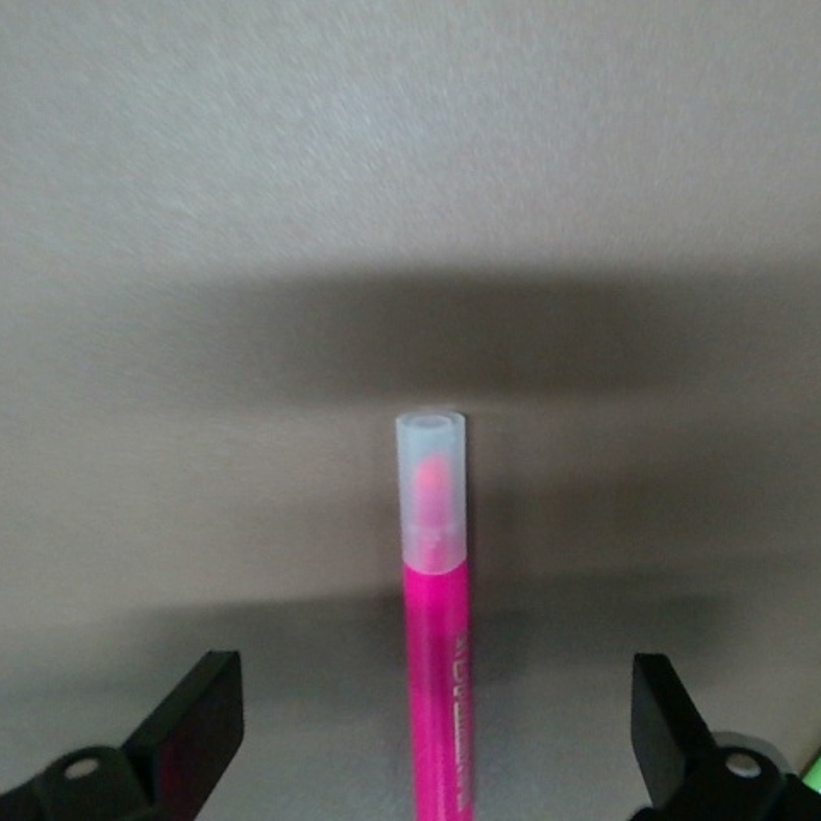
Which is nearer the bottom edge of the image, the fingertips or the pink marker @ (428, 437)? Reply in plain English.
The fingertips are closer to the bottom edge than the pink marker @ (428, 437).
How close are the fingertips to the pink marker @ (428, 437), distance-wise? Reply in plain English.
The Euclidean distance from the gripper fingertips to the pink marker @ (428, 437) is 6.1 centimetres.
